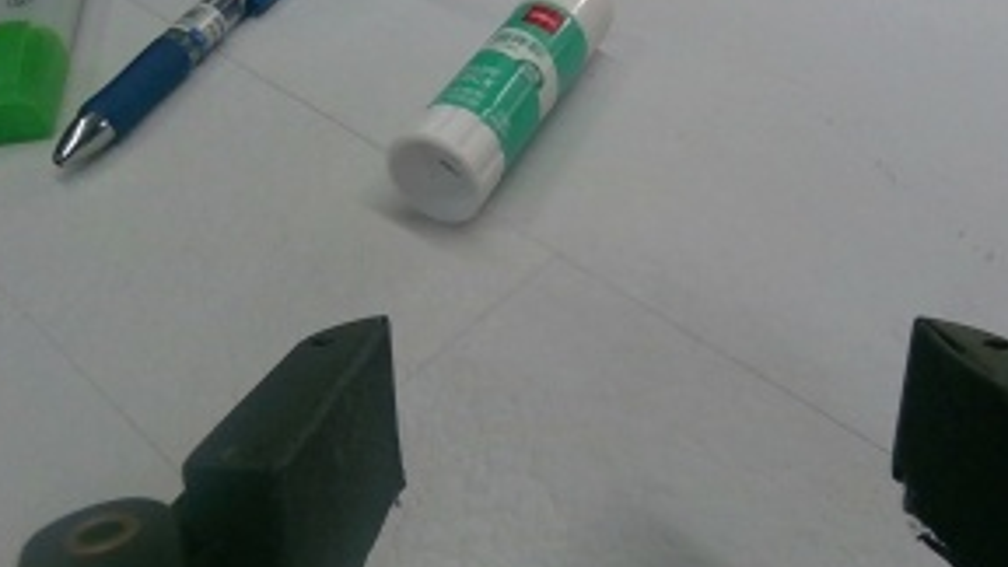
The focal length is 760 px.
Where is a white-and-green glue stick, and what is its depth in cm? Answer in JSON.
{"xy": [498, 92], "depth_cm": 18.7}
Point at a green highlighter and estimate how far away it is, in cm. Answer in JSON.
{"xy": [15, 29], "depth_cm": 21.7}
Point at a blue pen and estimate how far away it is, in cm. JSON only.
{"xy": [180, 40], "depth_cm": 22.6}
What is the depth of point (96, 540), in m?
0.062
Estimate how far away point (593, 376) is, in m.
0.162
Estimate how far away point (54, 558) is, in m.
0.060
